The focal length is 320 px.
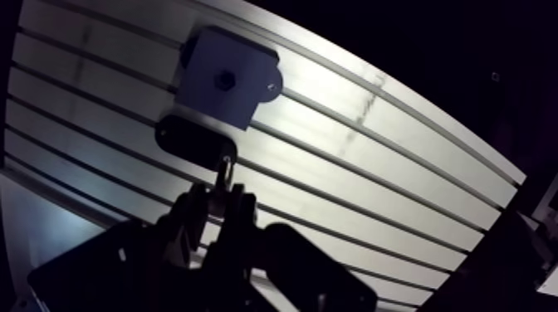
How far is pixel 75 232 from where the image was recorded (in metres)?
0.42

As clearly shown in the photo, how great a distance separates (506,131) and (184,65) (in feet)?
3.38

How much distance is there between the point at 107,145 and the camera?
0.37 m

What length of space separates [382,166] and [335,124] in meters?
0.09

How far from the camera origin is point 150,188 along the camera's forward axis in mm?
402

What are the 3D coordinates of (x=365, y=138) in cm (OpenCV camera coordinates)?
(11.0, -3.2, 37.9)

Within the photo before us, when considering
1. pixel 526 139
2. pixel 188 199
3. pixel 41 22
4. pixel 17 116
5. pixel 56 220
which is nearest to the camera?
pixel 188 199

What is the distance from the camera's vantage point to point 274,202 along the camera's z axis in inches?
16.36

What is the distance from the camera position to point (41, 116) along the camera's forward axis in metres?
0.35

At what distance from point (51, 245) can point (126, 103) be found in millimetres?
303

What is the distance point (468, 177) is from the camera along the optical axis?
16.05 inches

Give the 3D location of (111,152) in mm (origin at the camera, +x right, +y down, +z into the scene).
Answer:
(-214, -16, 377)

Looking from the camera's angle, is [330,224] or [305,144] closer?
[305,144]

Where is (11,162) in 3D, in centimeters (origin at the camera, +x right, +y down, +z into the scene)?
(-42.1, -0.4, 37.7)

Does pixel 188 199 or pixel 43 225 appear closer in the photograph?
pixel 188 199

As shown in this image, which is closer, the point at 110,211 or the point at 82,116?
the point at 82,116

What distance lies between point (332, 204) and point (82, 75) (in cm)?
36.6

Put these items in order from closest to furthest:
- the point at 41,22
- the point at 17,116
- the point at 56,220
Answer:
the point at 41,22
the point at 17,116
the point at 56,220

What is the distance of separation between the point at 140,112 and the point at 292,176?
0.20 m

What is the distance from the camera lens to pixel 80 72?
32.8cm

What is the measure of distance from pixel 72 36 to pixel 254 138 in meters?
0.26

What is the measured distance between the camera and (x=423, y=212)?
43.3 cm

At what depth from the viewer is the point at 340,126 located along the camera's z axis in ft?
1.22
